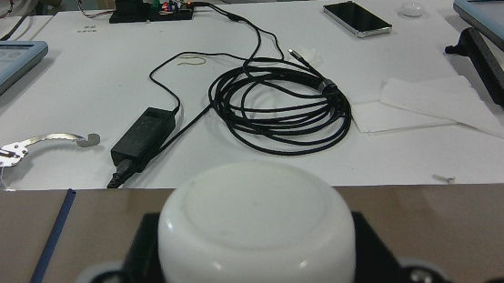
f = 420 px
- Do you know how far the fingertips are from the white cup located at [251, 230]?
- Something like 49 millimetres.
